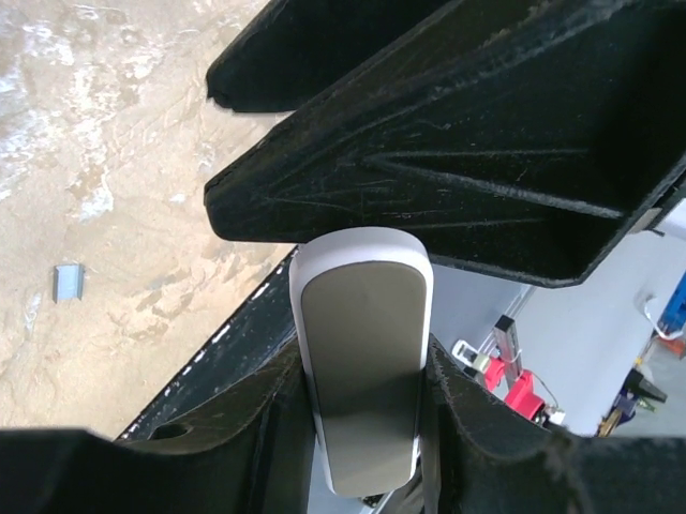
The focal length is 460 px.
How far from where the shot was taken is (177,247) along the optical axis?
0.326m

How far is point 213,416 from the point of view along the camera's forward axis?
0.266ft

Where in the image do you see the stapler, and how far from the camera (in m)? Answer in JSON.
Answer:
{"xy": [361, 364], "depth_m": 0.113}

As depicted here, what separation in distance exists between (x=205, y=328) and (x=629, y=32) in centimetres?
35.2

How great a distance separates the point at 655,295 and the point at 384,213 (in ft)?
9.312

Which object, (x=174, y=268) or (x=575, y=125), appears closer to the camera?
(x=575, y=125)

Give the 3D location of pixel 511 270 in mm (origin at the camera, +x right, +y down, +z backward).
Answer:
(38, 3, -101)

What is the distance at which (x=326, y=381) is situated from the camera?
11.5 cm

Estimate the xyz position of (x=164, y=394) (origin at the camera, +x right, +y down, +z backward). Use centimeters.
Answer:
(-13.5, 10.6, -36.7)

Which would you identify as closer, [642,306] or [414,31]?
[414,31]

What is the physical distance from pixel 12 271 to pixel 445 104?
0.886 ft

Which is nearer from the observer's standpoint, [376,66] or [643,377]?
[376,66]

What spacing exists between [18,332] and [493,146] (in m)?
0.292

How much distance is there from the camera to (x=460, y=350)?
74.7cm

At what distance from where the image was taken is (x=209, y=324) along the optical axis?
372mm

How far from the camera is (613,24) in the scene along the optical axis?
65 millimetres

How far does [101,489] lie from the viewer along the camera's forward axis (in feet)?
0.127

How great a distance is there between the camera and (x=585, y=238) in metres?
0.096
